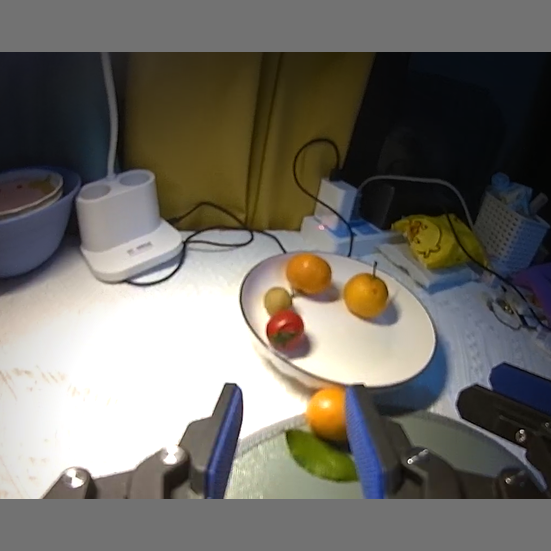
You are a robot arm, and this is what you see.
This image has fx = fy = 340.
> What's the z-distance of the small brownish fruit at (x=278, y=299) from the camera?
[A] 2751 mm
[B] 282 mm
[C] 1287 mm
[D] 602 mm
B
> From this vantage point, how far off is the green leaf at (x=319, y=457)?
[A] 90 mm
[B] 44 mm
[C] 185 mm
C
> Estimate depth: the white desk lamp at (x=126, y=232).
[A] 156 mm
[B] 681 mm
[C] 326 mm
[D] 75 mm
C
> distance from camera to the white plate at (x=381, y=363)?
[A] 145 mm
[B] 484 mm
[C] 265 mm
C
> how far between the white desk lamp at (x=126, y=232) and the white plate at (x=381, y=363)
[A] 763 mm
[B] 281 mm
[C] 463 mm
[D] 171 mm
B
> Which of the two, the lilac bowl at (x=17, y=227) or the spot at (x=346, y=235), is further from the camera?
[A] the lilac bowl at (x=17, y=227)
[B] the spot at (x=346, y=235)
B
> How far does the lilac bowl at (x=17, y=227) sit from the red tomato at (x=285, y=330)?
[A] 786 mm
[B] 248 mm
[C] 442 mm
B
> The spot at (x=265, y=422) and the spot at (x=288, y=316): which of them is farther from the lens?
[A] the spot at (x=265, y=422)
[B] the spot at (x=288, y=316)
B
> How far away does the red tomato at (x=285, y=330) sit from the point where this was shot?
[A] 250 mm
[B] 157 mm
A
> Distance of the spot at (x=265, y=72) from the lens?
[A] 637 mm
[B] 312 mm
B
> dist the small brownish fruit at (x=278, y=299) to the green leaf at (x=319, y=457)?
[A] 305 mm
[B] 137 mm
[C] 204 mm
B
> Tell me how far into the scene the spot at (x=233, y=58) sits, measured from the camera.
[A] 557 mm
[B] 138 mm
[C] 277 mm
C
